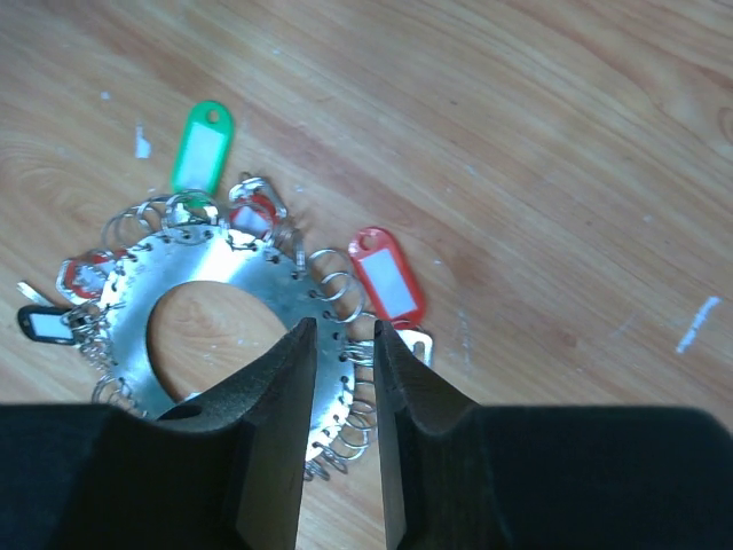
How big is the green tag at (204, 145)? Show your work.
Physical size ≈ 4.1 cm
Endpoints: (192, 188), (217, 103)
Apparent size = √((217 - 192)² + (188 - 103)²) = 89 px
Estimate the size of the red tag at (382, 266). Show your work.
Physical size ≈ 4.9 cm
Endpoints: (364, 229), (411, 327)
Apparent size = √((411 - 364)² + (327 - 229)²) = 109 px
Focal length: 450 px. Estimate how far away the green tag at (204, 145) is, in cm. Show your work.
Depth = focal length × physical size / apparent size = 450 × 4.1 / 89 = 20.7 cm
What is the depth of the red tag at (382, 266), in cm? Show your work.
Depth = focal length × physical size / apparent size = 450 × 4.9 / 109 = 20.2 cm
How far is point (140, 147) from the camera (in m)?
0.211
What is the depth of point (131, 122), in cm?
20.9
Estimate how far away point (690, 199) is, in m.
0.164
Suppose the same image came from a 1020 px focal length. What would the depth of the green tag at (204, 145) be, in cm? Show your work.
Depth = focal length × physical size / apparent size = 1020 × 4.1 / 89 = 47.0 cm
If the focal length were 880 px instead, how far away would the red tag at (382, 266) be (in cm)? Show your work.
Depth = focal length × physical size / apparent size = 880 × 4.9 / 109 = 39.6 cm
